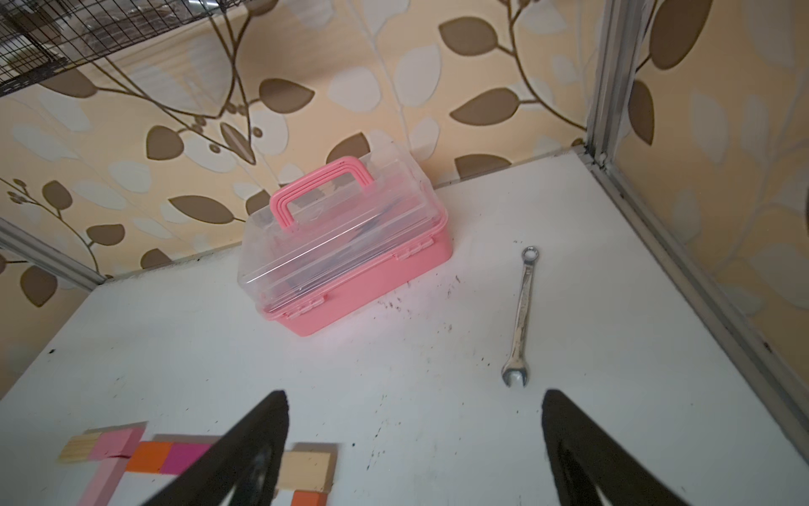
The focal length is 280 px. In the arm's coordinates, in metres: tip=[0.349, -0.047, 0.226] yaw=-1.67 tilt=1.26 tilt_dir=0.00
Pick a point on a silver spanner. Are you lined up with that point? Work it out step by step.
Silver spanner: at (521, 315)
Spot straight below the gripper: (487, 495)
Gap right in the image ≈ 0.067 m
Gap up in the image ≈ 0.151 m
Image right, in the arm's axes = (cos(yaw), sin(yaw)) = (cos(-1.67), sin(-1.67)) = (-0.099, -0.995)
Image up, in the arm's axes = (-sin(yaw), cos(yaw)) = (0.995, -0.099)
Move = gap right · image right + gap up · image up = 0.067 · (-0.099, -0.995) + 0.151 · (0.995, -0.099) = (0.144, -0.082) m
Target = tip + move = (0.349, -0.047) + (0.144, -0.082) = (0.493, -0.129) m
Length of the move = √(0.144² + (-0.082)²) = 0.166 m
Lined up (within 0.02 m)? 0.166 ≥ 0.02, so no
